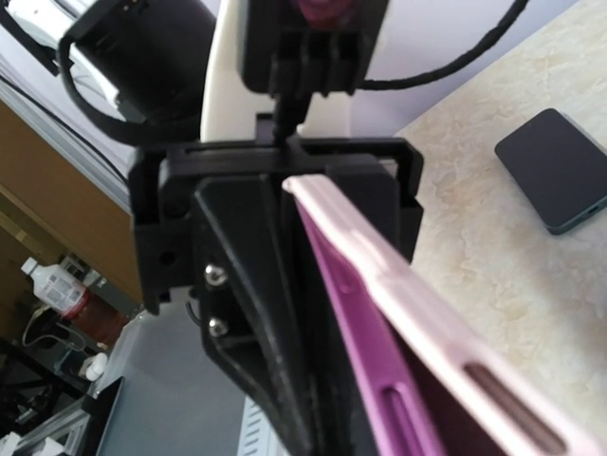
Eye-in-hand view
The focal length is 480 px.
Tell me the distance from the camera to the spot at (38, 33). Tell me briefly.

It's about 343 millimeters away.

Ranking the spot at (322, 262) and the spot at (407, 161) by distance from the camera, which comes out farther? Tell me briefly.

The spot at (407, 161) is the more distant one.

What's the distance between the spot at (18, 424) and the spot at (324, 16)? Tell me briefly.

Somewhere around 3734 millimeters.

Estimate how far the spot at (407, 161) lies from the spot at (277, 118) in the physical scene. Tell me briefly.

50 millimeters

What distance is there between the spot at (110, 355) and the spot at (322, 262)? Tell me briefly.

Roughly 885 millimeters in a straight line.

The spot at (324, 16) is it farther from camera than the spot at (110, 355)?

no

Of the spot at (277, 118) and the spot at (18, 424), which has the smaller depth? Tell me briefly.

The spot at (277, 118), it seems.

